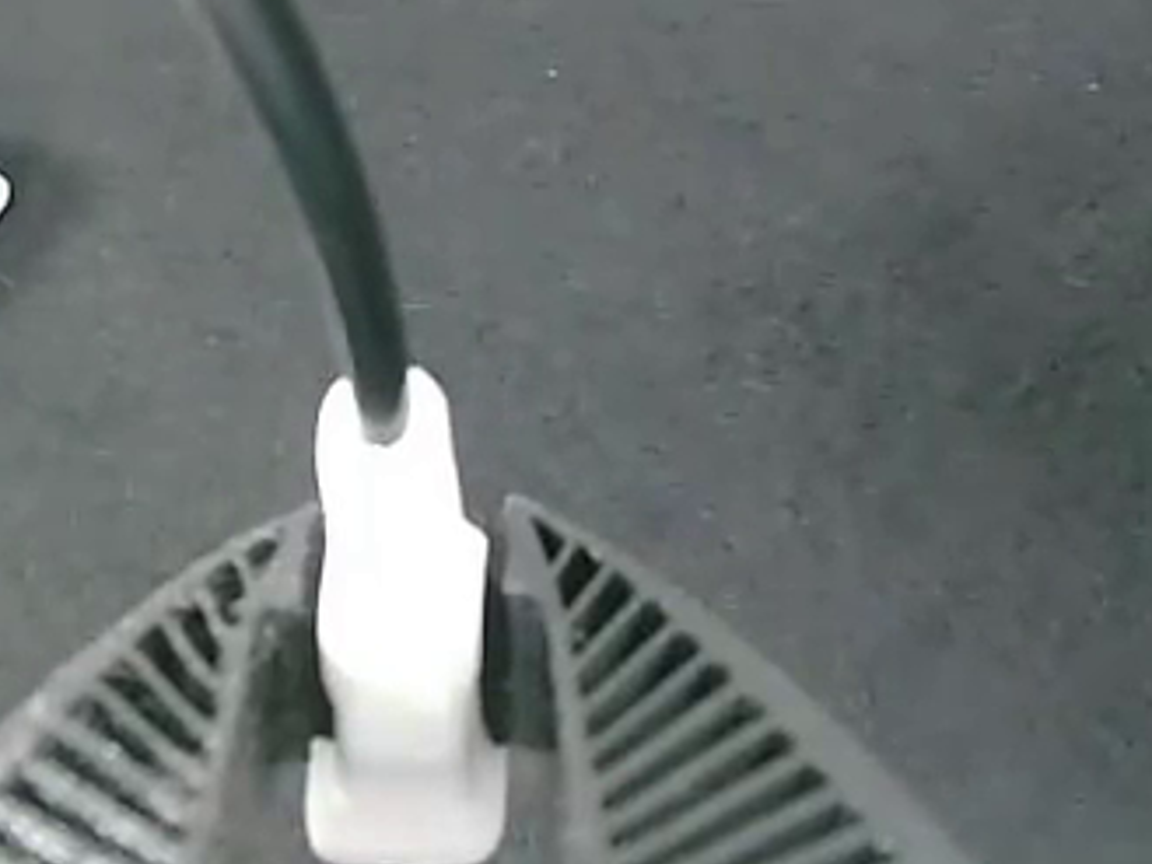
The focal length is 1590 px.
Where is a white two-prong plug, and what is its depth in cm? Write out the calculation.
Location: (393, 673)
Endpoints: (316, 622), (481, 622)
Span in pixels = 481 − 316 = 165 px
Real span ≈ 1.3 cm
Depth = focal length × real span / span in pixels = 1590 × 1.3 / 165 = 12.5 cm
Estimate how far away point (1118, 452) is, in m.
0.218
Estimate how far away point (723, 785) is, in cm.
9.9
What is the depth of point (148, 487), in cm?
26.4
